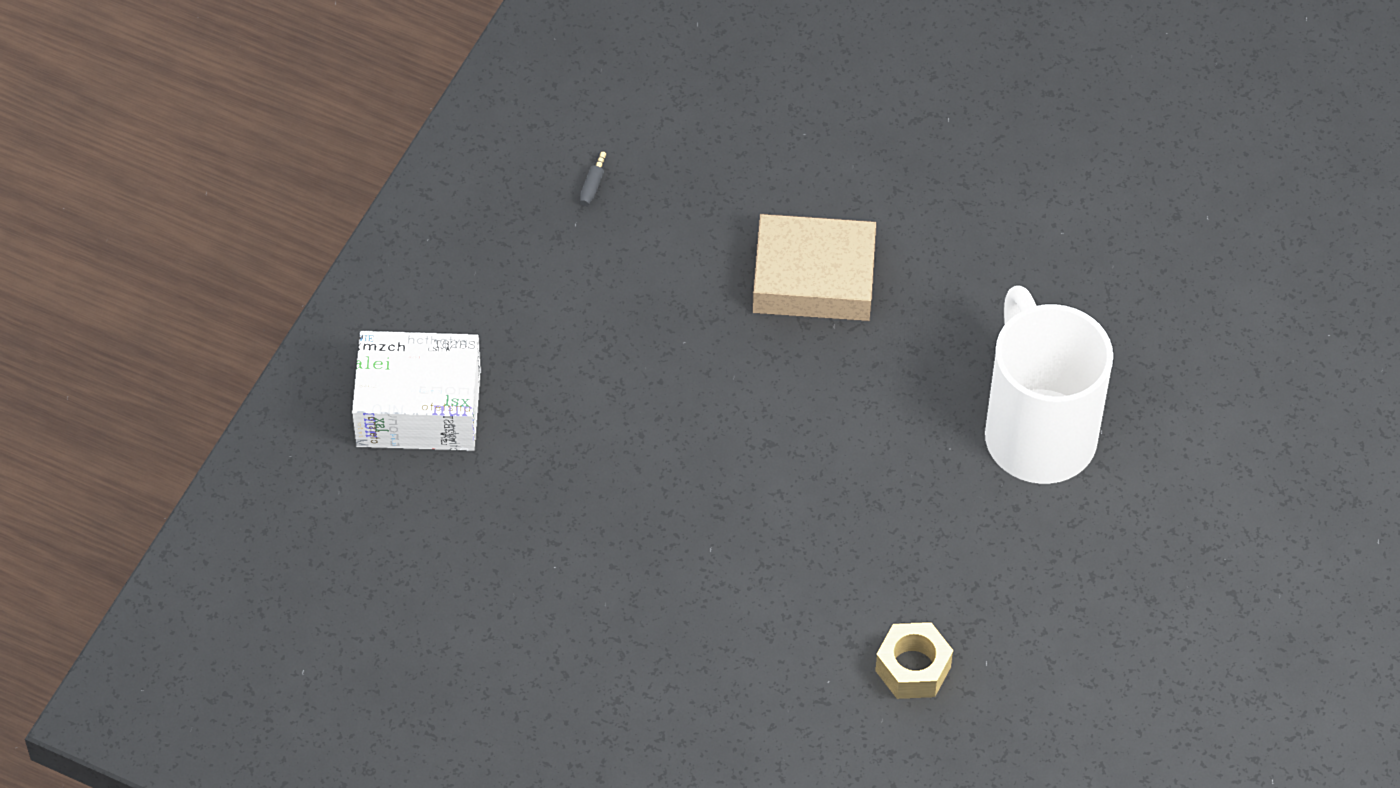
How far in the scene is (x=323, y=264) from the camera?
3.312m

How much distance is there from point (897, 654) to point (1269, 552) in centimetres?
23.7

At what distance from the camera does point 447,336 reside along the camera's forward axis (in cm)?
230.7

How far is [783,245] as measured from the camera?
2367 mm

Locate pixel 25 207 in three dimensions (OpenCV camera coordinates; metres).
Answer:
(-0.594, -0.164, 3.342)

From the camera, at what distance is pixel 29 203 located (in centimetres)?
334.5

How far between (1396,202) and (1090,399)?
308 mm

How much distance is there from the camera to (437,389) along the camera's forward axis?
2286 millimetres

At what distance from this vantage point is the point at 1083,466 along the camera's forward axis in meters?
2.303

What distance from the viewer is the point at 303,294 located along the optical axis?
10.809ft

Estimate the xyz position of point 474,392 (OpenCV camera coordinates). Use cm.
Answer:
(-13.6, -0.1, 229.3)

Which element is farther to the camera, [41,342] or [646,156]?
[41,342]

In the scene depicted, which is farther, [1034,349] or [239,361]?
[239,361]

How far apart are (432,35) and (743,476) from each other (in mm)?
1241

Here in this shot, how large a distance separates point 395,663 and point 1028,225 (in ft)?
1.645

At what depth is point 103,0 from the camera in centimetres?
347.1

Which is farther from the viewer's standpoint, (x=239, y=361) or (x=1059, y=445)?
(x=239, y=361)
